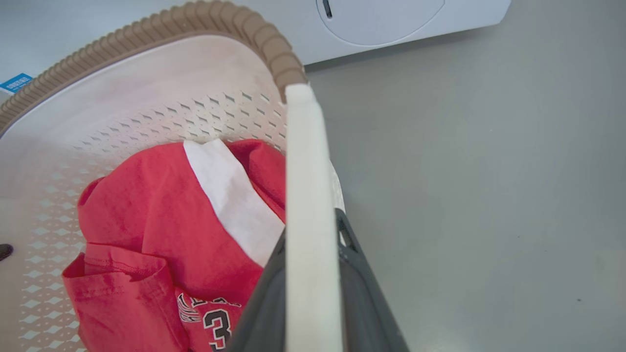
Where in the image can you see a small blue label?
[14, 82]

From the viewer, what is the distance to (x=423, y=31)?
23.0 centimetres

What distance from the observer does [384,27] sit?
22.5cm

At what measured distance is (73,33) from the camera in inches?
7.73

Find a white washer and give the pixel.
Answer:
(406, 19)
